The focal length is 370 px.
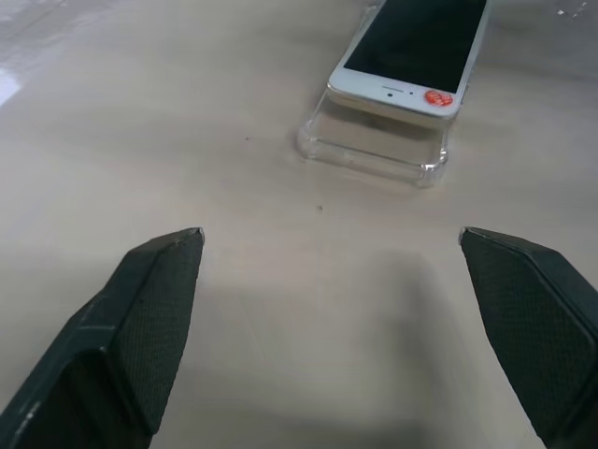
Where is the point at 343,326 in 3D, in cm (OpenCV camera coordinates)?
(1.3, 3.0, 10.8)

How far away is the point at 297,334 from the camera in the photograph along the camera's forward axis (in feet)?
0.349

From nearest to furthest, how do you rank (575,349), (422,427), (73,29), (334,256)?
(575,349) < (422,427) < (334,256) < (73,29)

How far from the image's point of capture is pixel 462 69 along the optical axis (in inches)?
6.10

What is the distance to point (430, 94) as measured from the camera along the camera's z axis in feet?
0.477

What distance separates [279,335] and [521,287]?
0.063 meters

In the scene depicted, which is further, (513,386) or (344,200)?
(344,200)

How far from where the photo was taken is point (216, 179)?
0.469ft

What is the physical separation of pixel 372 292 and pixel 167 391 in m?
0.065

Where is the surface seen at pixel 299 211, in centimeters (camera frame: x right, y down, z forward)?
(0.0, -0.5, 13.4)

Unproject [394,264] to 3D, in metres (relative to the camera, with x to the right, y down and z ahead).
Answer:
(0.031, 0.013, 0.120)

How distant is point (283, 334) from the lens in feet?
0.348

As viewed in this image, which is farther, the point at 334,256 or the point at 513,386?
the point at 334,256

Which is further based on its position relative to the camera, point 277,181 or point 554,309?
point 277,181

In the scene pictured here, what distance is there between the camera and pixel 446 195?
5.44 inches

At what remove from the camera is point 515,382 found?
7.4 centimetres

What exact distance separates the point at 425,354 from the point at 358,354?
0.061ft

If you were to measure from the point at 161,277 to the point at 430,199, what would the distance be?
10.2 centimetres

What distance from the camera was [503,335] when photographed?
0.256ft

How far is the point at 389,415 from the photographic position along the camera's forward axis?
0.093 meters

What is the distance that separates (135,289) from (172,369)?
24mm

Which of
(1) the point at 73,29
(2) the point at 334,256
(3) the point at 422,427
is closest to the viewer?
(3) the point at 422,427
